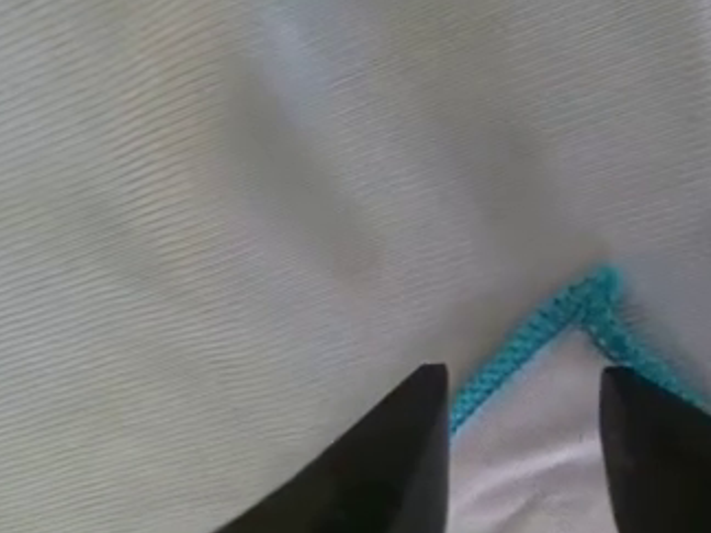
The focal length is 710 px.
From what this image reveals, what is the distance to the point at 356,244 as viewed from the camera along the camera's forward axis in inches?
4.51

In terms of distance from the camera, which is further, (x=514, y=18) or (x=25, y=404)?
(x=25, y=404)

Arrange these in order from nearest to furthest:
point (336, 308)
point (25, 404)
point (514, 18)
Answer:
point (514, 18), point (336, 308), point (25, 404)

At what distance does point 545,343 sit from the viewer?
11.2 centimetres

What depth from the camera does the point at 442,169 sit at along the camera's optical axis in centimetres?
10.7

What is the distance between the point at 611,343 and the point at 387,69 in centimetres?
5.5

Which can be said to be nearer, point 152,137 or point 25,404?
point 152,137

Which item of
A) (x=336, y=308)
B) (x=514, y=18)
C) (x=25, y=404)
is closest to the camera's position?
(x=514, y=18)

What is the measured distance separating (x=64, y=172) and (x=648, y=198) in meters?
0.092

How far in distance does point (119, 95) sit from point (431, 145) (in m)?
0.049

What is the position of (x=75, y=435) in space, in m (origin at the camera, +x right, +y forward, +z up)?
(-0.051, 0.141, -0.032)

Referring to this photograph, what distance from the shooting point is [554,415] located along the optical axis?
116mm

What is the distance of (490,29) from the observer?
0.099 meters

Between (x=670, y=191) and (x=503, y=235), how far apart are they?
0.084 ft

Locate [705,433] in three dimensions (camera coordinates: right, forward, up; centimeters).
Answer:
(4.0, 7.5, -1.9)

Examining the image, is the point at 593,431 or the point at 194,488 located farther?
the point at 194,488

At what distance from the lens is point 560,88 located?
0.099 meters

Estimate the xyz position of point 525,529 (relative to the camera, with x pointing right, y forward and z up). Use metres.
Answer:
(0.031, 0.125, -0.048)

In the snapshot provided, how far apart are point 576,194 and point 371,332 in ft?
0.132

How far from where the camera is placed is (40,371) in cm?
13.8

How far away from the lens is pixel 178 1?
10.9cm

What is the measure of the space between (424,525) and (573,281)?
1.95 inches

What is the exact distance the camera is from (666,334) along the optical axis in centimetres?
10.7
